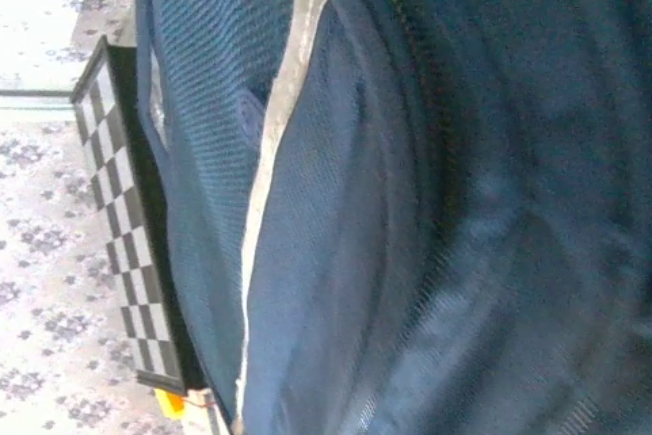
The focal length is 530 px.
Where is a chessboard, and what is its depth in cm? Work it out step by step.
Pixel: (121, 232)
Edge pixels: (97, 46), (167, 389)
Apparent span = √((167 − 97)² + (389 − 46)²) = 350 px
Actual span ≈ 35.4 cm
Depth = focal length × actual span ÷ apparent span = 530 × 35.4 ÷ 350 = 53.6 cm
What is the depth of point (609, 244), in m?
0.097
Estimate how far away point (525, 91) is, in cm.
9.3
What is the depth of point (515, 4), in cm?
8.7
